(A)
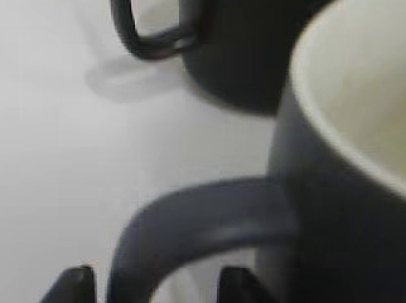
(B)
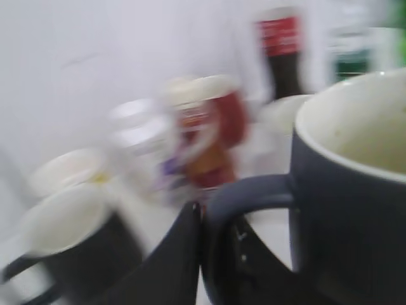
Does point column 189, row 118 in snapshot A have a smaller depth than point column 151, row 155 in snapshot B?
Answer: Yep.
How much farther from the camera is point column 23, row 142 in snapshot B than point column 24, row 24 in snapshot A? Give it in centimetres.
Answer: 6.2
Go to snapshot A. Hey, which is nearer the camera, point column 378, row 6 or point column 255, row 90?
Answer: point column 378, row 6
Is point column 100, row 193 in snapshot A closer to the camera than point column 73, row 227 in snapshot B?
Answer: Yep.
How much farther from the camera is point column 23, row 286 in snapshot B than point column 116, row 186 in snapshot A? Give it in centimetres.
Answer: 11.1
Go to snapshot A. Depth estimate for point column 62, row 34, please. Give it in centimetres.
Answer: 29.6
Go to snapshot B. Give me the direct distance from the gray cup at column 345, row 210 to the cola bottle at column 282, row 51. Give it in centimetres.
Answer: 35.8
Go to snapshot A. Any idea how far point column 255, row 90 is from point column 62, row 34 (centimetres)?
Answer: 11.7
